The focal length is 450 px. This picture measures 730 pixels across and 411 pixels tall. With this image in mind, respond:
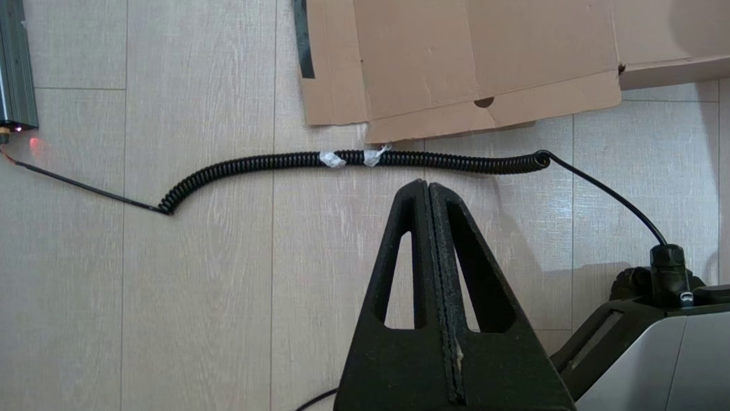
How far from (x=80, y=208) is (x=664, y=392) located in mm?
710

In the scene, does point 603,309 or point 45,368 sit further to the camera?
point 45,368

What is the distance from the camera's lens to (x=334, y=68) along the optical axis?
2.008ft

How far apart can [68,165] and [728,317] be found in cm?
77.3

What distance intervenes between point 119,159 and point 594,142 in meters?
0.654

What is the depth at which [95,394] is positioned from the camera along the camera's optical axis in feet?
2.045

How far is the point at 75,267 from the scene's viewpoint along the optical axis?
2.058 ft

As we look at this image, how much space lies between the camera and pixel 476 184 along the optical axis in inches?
23.72

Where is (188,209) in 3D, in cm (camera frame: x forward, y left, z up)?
(62.0, 24.0, -0.6)

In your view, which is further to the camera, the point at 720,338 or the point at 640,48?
the point at 640,48

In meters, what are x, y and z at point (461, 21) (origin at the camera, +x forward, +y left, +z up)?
(0.557, -0.122, 0.232)

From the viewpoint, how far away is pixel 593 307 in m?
0.590

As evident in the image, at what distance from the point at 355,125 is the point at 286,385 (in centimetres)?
36.9

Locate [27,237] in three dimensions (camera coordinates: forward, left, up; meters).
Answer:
(0.630, 0.465, -0.045)

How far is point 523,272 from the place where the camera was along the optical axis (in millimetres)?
597

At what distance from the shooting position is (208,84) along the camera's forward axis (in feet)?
2.039

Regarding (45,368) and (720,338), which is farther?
(45,368)

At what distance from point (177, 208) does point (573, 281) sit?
0.553 meters

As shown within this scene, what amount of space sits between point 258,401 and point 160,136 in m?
0.389

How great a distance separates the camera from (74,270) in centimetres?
62.7

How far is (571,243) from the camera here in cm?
59.4
